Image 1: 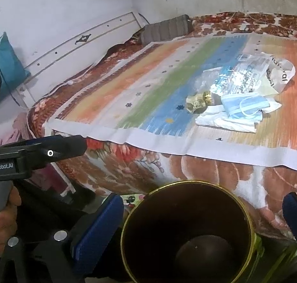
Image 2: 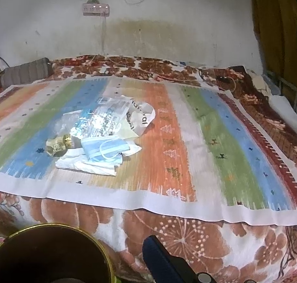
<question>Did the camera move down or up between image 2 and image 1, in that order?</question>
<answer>down</answer>
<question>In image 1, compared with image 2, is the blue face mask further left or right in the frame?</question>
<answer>right</answer>
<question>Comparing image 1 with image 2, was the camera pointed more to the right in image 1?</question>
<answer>no</answer>
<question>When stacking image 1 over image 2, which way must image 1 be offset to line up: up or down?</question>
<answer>down</answer>
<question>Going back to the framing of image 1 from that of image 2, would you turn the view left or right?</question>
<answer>left</answer>
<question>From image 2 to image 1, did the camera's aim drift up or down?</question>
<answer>down</answer>
